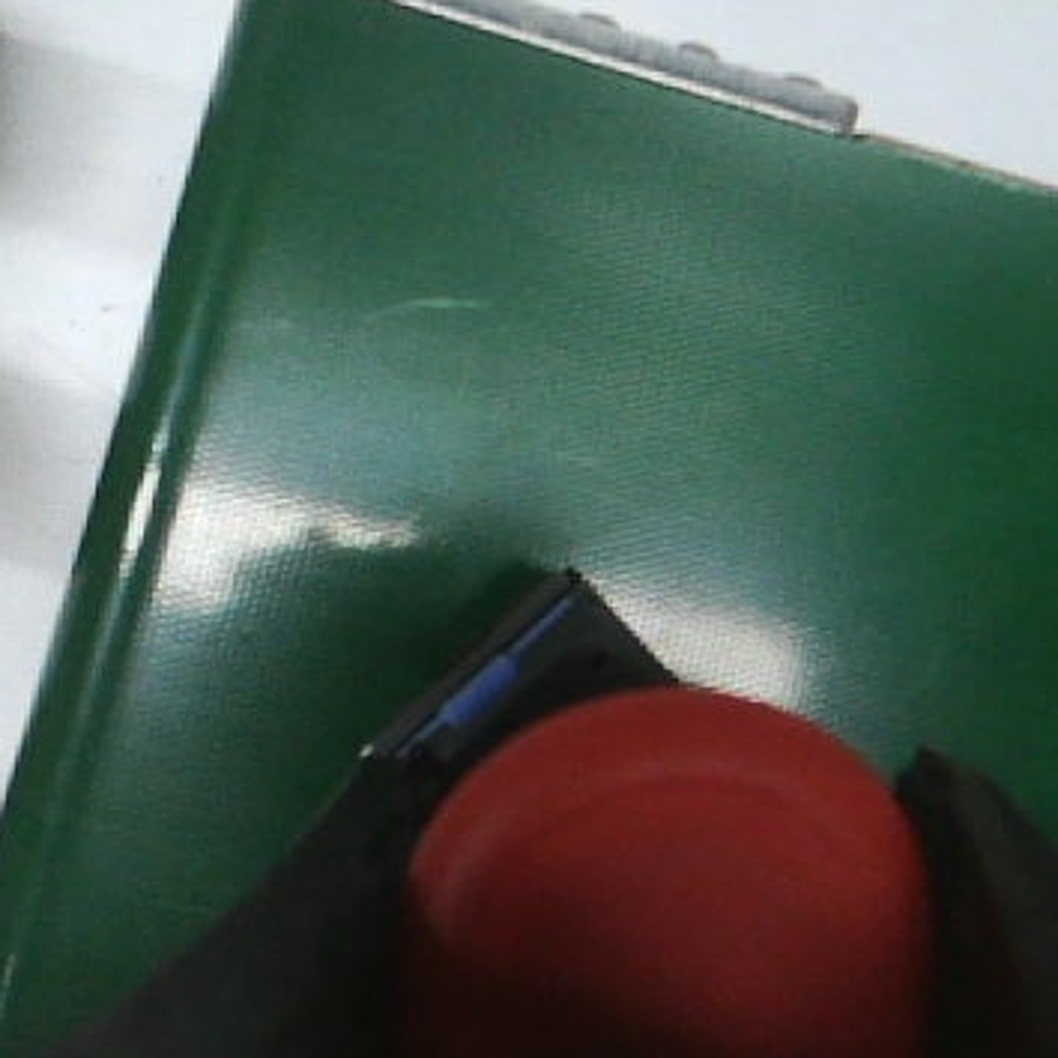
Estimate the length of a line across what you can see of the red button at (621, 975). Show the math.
True size ≈ 3.8 cm
Edge pixels: (404, 966), (923, 988)
Size in the image = √((923 − 404)² + (988 − 966)²) = 519 px
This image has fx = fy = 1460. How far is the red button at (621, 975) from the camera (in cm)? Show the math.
Depth = focal length × true size / size in the image = 1460 × 3.8 / 519 = 10.7 cm
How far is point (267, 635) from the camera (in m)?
0.174
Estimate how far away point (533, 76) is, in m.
0.182
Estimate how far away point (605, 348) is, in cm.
18.2
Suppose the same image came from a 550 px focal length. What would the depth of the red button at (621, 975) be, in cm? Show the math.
Depth = focal length × true size / size in the image = 550 × 3.8 / 519 = 4.0 cm
